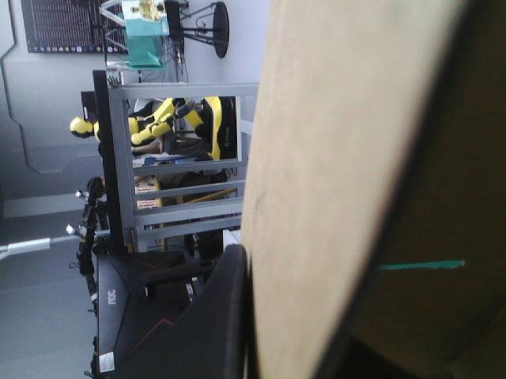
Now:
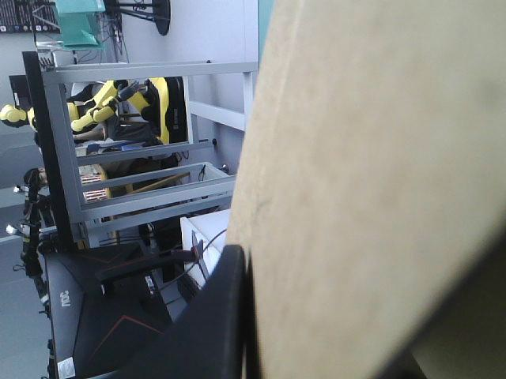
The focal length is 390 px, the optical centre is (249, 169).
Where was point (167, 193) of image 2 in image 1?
[213, 206]
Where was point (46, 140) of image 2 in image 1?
[107, 151]
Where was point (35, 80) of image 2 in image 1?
[102, 96]
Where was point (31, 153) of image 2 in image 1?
[94, 162]
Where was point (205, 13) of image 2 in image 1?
[261, 38]
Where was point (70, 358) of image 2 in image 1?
[111, 353]
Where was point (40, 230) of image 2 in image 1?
[96, 232]
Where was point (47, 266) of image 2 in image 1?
[99, 266]
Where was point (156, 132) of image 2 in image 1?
[208, 148]
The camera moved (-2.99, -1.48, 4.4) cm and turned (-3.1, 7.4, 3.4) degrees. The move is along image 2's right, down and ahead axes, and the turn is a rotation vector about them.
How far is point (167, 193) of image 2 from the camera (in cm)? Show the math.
Same point in image 1: (213, 206)
Lens distortion: small
Corrected for the turn = (213, 206) rotated by (3.1, -7.4, -3.4) degrees = (163, 189)
Parallax in x = 163 - 167 = -4 px, too small to triangulate
Depth ≈ 181.5 cm
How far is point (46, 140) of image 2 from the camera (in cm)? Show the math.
Same point in image 1: (107, 151)
Lens distortion: small
Corrected for the turn = (107, 151) rotated by (3.1, -7.4, -3.4) degrees = (45, 139)
Parallax in x = 45 - 46 = -1 px, too small to triangulate
Depth ≈ 143.5 cm
